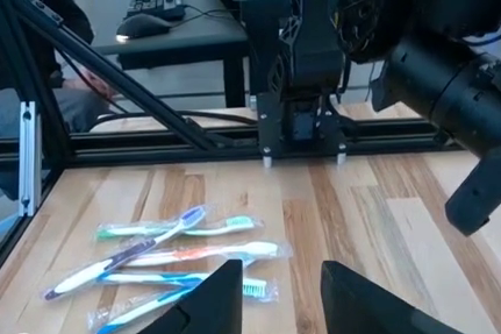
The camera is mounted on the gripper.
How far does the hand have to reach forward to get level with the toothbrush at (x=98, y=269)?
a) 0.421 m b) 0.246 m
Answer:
b)
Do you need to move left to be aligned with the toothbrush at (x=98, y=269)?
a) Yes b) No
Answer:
a)
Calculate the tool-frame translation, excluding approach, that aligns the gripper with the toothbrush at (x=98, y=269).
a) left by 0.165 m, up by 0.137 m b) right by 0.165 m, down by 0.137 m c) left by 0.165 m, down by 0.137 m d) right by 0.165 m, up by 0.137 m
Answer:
c)
